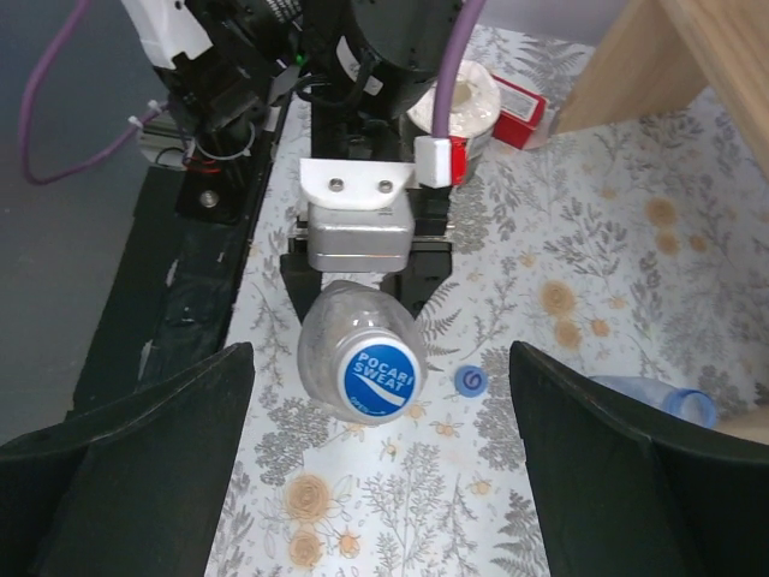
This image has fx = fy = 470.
To be at the blue cap at x=471, y=379, must the blue label at x=380, y=379 go farther from the camera or closer to it?
=> Farther
Is the blue cap at x=471, y=379 wider than a width of 0.6 inches?
=> Yes
Tell me whether the bottle at x=362, y=361 has to head closer to the camera or farther from the camera to reach the blue cap at x=471, y=379.
=> Farther
For grasp planning: is the width of the blue label at x=380, y=379 more than 0.5 inches?
=> Yes
